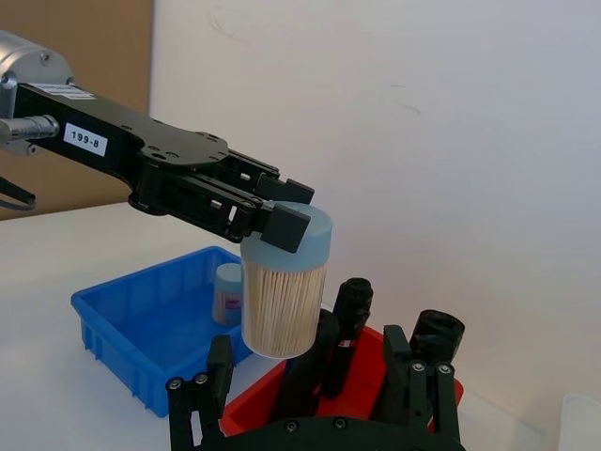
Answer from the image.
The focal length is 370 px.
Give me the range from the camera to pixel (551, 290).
Close to 44.5 cm.
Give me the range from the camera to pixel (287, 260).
Close to 18.3 cm.
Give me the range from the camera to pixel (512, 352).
Close to 48.7 cm.
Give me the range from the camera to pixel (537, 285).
Close to 45.3 cm.
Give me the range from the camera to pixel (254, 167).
Close to 22.7 cm.
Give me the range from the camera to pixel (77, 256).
Close to 61.8 cm.
